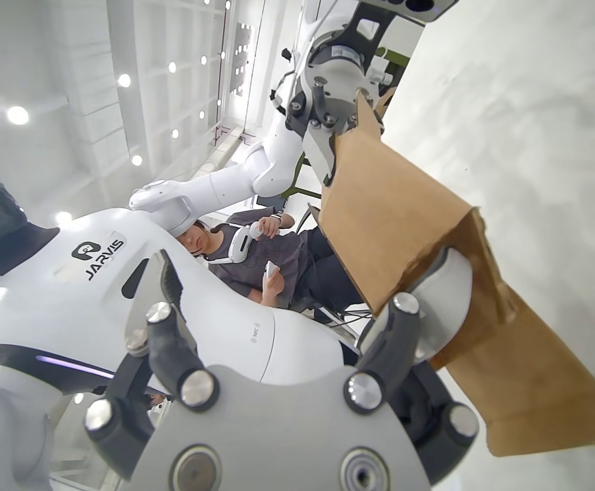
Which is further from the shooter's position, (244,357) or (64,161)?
(64,161)

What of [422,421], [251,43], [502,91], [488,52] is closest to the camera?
[422,421]

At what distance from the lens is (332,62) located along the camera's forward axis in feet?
0.64

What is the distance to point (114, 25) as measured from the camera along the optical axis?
11.802ft

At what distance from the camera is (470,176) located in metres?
0.26

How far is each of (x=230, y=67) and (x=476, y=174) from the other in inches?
311.65

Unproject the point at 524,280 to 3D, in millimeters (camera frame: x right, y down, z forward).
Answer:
(208, 39, 176)

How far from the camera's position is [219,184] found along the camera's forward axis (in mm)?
540

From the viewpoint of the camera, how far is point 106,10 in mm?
3431

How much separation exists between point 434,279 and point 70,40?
5678 millimetres

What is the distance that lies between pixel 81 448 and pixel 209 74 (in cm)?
871.2

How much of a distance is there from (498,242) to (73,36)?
18.819ft

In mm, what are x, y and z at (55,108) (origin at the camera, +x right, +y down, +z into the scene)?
(-3916, -2147, 3324)

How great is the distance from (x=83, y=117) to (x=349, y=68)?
5.41 m

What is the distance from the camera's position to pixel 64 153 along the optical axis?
3.66 metres

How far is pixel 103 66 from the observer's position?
3703 mm

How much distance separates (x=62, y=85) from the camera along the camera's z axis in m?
3.31

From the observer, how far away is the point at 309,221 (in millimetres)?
1153

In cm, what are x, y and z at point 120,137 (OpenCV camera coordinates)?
(-345.5, -201.8, 432.6)

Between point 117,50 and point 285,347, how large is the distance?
601.3 centimetres

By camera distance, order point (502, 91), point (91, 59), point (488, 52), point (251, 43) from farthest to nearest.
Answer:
point (251, 43) > point (91, 59) > point (488, 52) > point (502, 91)

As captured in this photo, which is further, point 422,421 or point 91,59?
point 91,59

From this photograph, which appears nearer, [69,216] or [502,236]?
[502,236]
